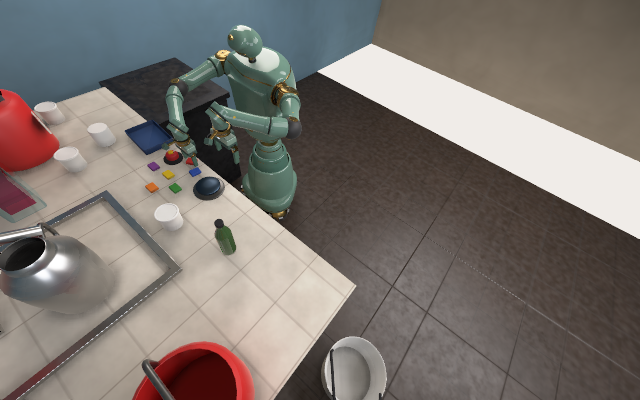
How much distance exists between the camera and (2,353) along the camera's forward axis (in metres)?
0.837

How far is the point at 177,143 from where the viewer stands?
1249mm

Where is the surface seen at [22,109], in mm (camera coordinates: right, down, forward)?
(-1334, -406, 1166)

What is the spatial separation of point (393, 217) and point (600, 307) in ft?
5.808

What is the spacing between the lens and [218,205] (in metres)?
1.260

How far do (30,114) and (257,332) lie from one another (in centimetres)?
144.5

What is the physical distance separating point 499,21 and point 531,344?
3.857m

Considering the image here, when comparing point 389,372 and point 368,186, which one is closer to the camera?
point 389,372

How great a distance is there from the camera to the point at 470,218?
99.12 inches

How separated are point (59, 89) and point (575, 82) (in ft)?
17.491

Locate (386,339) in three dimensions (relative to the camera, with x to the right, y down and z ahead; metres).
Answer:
(0.459, 0.963, 1.794)

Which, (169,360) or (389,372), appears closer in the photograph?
(169,360)

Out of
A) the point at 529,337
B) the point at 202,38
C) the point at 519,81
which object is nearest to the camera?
the point at 529,337

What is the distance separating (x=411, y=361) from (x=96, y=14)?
10.052 feet

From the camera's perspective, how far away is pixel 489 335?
1885 millimetres

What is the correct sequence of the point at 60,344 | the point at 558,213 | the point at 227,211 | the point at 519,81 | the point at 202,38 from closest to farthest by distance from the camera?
the point at 60,344 → the point at 227,211 → the point at 202,38 → the point at 558,213 → the point at 519,81

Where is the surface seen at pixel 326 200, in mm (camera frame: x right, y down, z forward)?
(61, 5, 2458)

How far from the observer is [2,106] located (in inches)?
43.49

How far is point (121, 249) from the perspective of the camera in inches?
42.52

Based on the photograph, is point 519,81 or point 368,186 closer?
point 368,186

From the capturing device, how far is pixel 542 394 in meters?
1.699

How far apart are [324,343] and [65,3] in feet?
8.658

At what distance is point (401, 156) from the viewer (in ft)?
9.675
